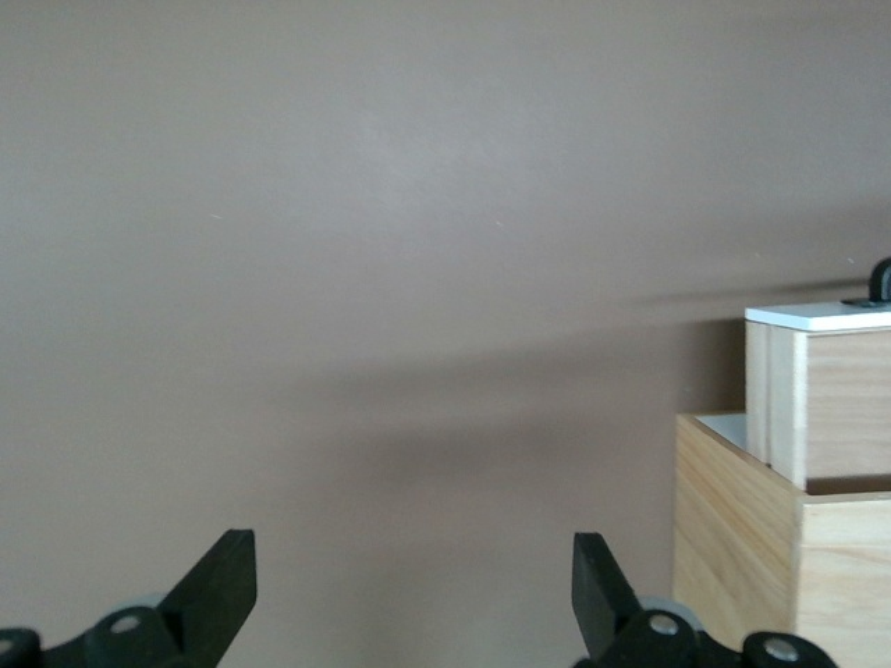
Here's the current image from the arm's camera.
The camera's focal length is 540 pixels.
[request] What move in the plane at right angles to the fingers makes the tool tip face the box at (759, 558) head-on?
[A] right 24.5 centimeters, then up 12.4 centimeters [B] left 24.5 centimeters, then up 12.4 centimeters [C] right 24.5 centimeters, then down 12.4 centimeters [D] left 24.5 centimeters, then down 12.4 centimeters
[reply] C
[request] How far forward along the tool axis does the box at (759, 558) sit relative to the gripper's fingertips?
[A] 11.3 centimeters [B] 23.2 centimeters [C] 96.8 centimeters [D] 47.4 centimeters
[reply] B
